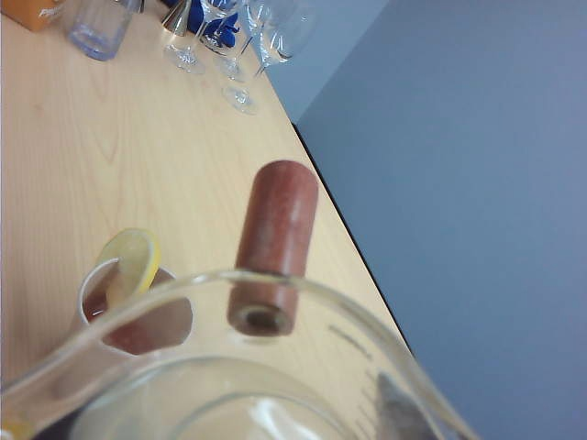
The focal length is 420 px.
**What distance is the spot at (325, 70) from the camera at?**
242 cm

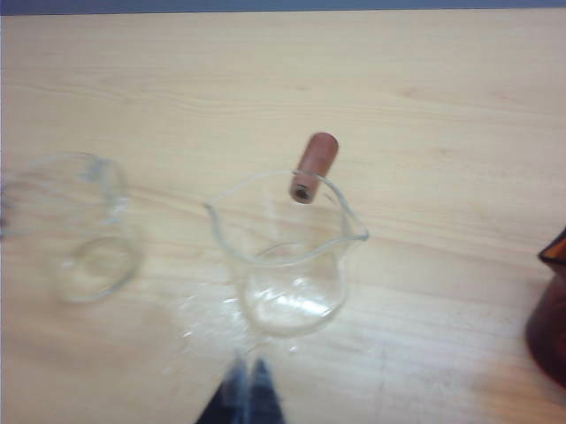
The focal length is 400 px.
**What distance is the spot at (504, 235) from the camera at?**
22 cm

